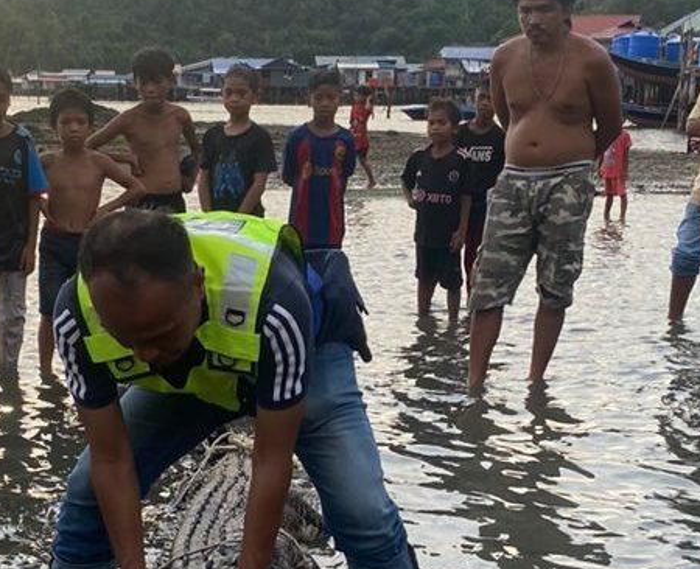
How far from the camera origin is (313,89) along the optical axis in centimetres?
859

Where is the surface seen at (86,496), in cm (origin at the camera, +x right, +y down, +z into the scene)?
(-73, 59, 332)

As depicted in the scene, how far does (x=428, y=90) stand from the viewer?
64.6 metres

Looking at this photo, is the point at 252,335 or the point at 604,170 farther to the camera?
the point at 604,170

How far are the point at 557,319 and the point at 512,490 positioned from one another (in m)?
1.75

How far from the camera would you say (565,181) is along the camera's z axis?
21.7ft

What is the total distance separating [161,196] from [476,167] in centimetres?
274

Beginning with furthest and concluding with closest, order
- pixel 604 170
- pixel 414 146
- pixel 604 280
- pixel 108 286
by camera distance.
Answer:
pixel 414 146 > pixel 604 170 > pixel 604 280 > pixel 108 286

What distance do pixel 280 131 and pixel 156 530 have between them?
1109 inches

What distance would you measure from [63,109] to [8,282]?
1.08m

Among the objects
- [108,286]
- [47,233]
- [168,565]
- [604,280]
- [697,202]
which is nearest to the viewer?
[108,286]

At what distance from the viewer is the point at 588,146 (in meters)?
6.67

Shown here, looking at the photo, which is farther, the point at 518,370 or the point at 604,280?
the point at 604,280

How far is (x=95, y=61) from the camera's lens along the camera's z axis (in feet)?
255

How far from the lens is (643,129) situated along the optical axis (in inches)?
1689

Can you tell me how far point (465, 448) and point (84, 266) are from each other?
3535mm

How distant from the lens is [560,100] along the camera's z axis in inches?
260

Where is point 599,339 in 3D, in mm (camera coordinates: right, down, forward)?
(1757, 395, 8804)

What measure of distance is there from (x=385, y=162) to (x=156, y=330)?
2405cm

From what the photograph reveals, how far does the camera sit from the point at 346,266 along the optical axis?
358cm

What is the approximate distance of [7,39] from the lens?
71.3m

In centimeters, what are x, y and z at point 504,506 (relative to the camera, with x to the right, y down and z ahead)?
(65, 93, 518)

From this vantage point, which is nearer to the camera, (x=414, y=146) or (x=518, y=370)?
(x=518, y=370)
